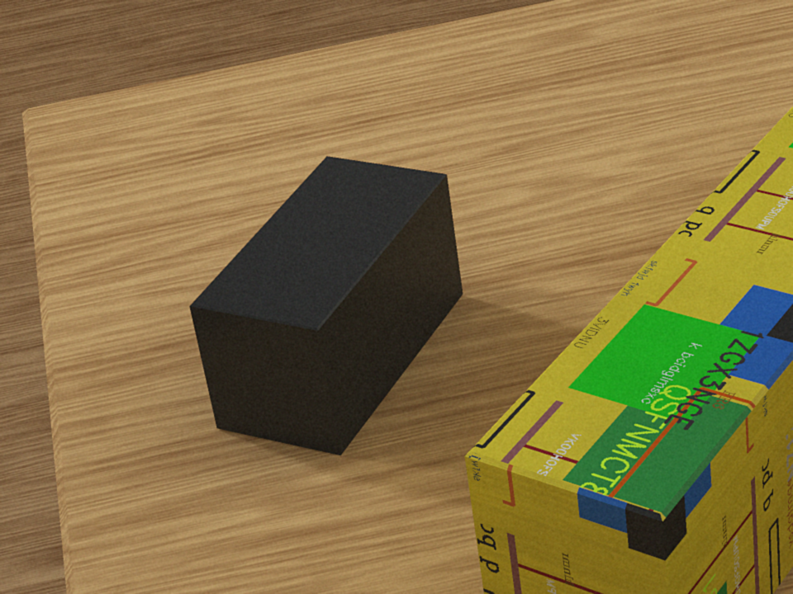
For the log: distance between the block @ (329, 304) and the spot at pixel (638, 332)? (Unit: cm) Round it. The block @ (329, 304) and the spot at pixel (638, 332) sit about 7 cm from each other.
Depth check: which is nearer the camera, the spot at pixel (245, 430) or the spot at pixel (536, 511)? Weighing the spot at pixel (245, 430) against the spot at pixel (536, 511) for camera distance, the nearer is the spot at pixel (536, 511).
For this image, determine the depth of the block @ (329, 304). (Unit: cm) Round it. The block @ (329, 304) is at a depth of 43 cm.
How far into the scene is the spot at pixel (595, 304), counting from the camera? (Unit: cm) Round it. The camera is separated from the spot at pixel (595, 304) by 47 cm.
How far is the spot at pixel (340, 258) from me, looking through this camera? (Unit: cm) Round it. The distance from the camera to the spot at pixel (340, 258) is 44 cm.
Distance of the spot at pixel (772, 145) from the lens? (Unit: cm) Round it. The distance from the camera to the spot at pixel (772, 145) is 42 cm.
What is the depth value of the spot at pixel (638, 332)? (Unit: cm) Round it. The camera's distance to the spot at pixel (638, 332) comes out to 38 cm.
Camera distance of the spot at pixel (424, 472)? (Unit: cm) Round it. Looking through the camera, the spot at pixel (424, 472) is about 43 cm away.
